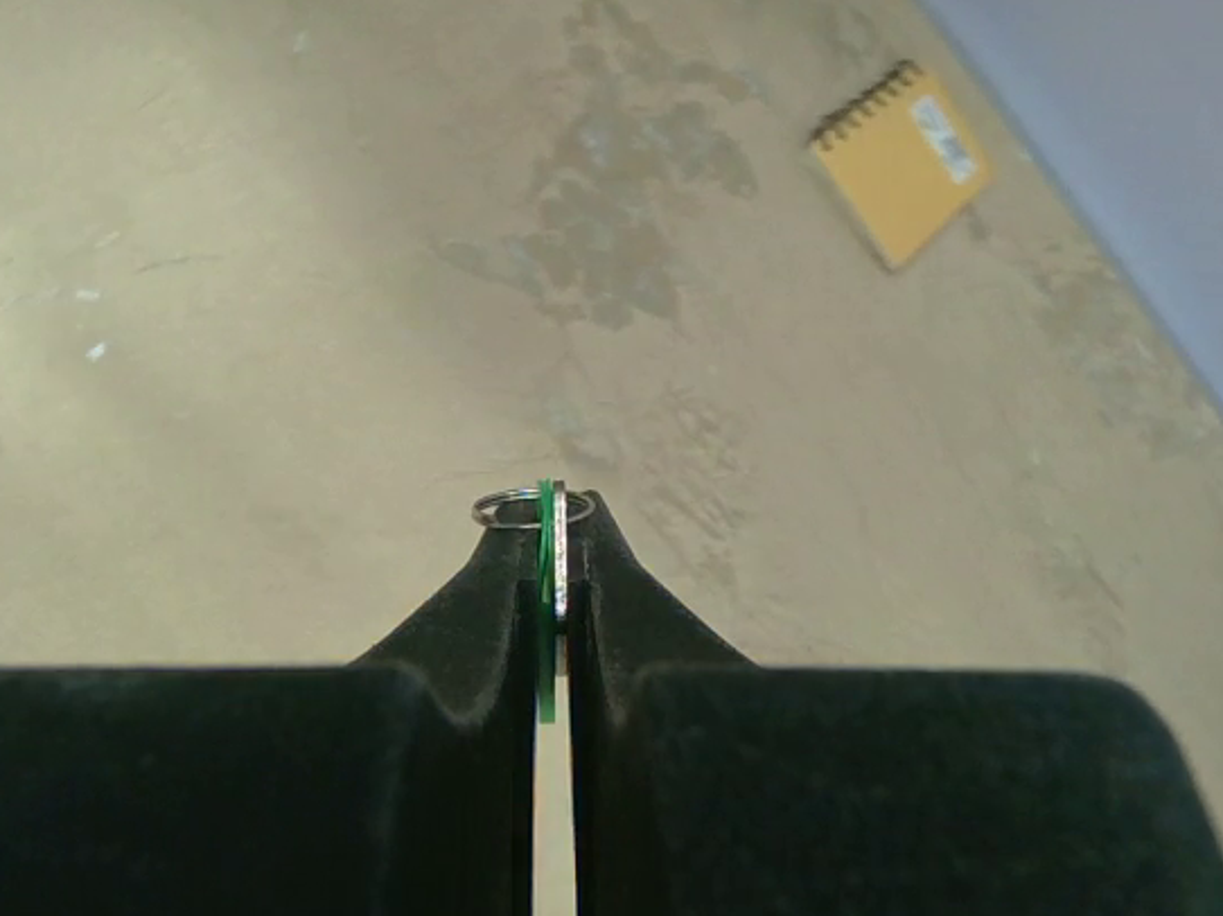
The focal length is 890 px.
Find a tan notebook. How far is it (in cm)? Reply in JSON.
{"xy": [899, 152], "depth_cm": 47.8}
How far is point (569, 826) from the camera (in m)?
0.36
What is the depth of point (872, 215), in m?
0.47
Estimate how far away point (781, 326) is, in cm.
44.2
